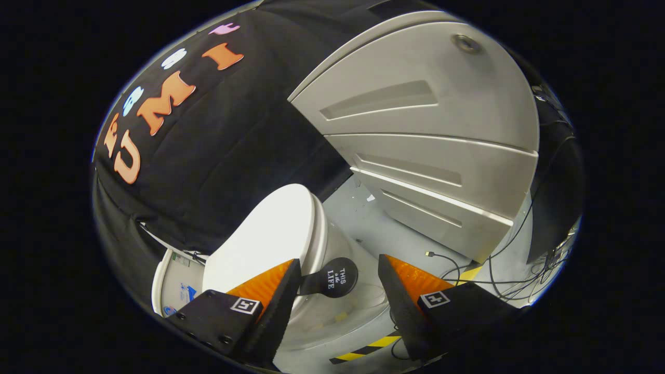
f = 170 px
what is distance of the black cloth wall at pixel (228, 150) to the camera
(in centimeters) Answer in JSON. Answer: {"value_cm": 74.3}
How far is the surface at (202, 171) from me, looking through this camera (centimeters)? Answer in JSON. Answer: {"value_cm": 70.1}
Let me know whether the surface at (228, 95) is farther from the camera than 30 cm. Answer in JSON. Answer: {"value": true}
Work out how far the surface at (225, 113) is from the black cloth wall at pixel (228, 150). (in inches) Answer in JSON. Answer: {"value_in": 9.3}
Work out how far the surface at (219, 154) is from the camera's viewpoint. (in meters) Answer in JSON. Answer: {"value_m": 0.722}
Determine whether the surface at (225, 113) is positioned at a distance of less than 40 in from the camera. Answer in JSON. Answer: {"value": true}
